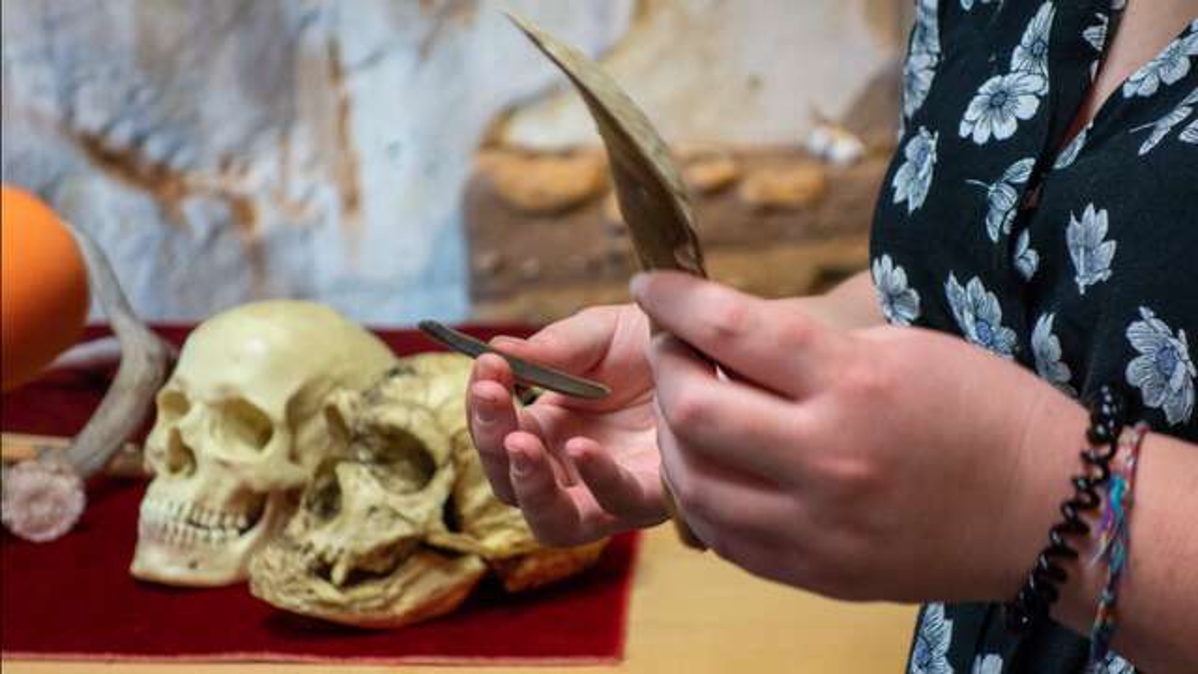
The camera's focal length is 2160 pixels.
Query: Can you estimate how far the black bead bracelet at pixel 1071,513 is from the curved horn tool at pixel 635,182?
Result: 13.8 cm
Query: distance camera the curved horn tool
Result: Maybe 55.2 cm.
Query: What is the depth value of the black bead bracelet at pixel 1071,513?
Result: Somewhere near 54.0 cm.
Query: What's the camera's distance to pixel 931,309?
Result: Depth: 70.6 cm.
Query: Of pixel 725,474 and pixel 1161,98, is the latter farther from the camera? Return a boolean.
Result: True
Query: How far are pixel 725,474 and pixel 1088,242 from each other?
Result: Approximately 15.0 cm.
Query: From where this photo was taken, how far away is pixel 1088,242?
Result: It's 63.0 cm away.
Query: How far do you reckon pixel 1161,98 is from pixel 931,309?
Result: That's roughly 11.1 cm.
